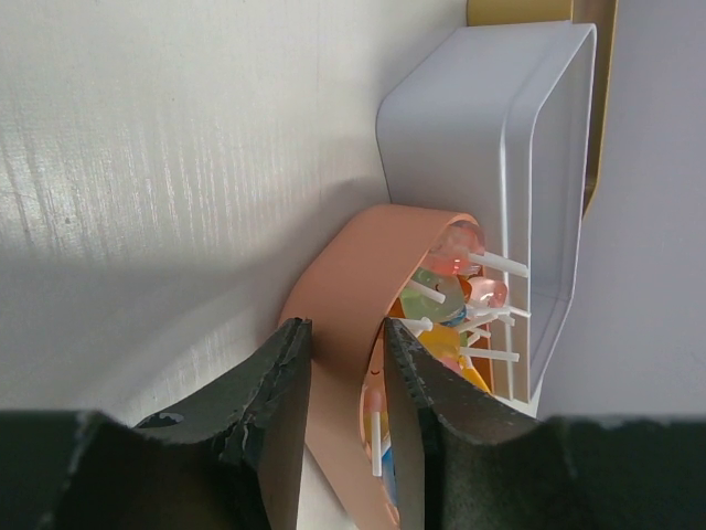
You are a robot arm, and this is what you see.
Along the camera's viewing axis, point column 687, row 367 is 25.9 inches out.
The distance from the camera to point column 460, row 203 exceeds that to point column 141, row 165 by 3.4 inches.
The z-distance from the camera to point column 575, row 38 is 8.0 inches.
